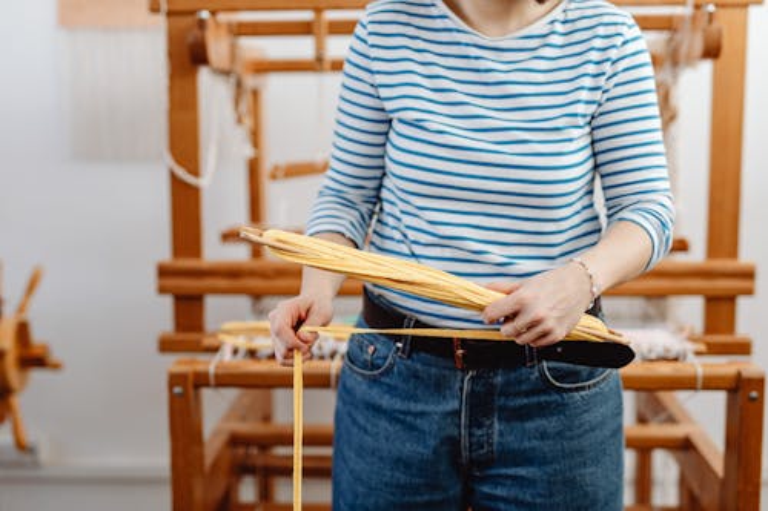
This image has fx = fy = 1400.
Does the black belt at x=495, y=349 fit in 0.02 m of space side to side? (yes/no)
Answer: no
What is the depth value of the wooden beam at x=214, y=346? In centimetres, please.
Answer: 253.6
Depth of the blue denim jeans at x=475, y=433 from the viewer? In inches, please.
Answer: 68.7
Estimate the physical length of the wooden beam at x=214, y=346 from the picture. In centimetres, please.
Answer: 108.7
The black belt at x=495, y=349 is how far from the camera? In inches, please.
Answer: 68.0
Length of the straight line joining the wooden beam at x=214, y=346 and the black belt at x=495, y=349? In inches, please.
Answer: 36.4
